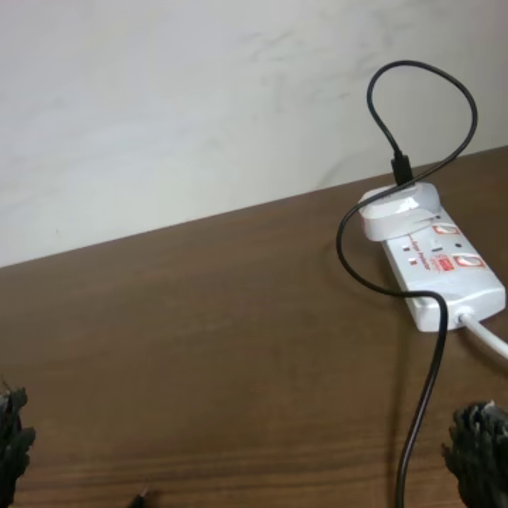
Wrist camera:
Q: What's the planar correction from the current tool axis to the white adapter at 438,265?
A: 152 mm to the right, 88 mm down
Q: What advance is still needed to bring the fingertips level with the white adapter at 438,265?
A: 255 mm
